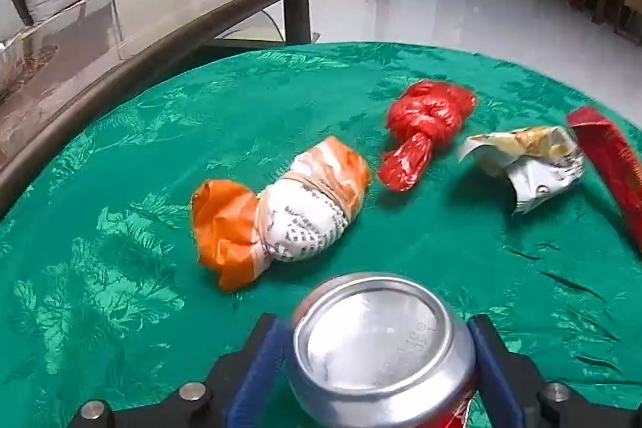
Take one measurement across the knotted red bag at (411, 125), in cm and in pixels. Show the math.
Actual size: about 4.4 cm
Edge pixels: (389, 107), (440, 148)
Apparent size = sqrt((440 - 389)^2 + (148 - 107)^2) = 65 px
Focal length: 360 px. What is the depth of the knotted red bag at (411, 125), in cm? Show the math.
Depth = focal length * actual size / apparent size = 360 * 4.4 / 65 = 24.4 cm
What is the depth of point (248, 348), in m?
0.091
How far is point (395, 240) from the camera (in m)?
0.195
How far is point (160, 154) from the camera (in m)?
0.232
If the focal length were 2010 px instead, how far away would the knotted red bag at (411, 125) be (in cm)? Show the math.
Depth = focal length * actual size / apparent size = 2010 * 4.4 / 65 = 136.1 cm
